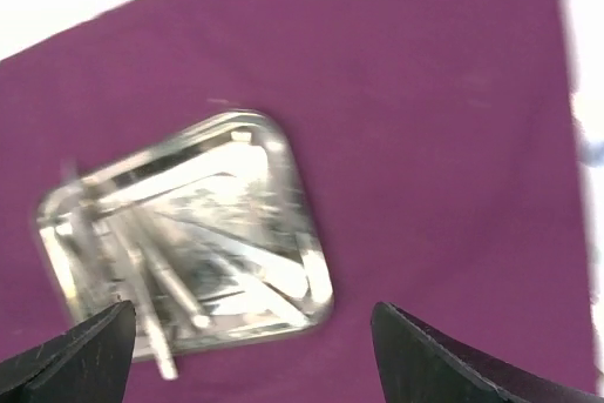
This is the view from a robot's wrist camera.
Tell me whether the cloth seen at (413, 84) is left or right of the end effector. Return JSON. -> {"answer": "right"}
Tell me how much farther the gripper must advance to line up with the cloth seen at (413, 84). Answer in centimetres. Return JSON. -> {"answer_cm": 17.0}
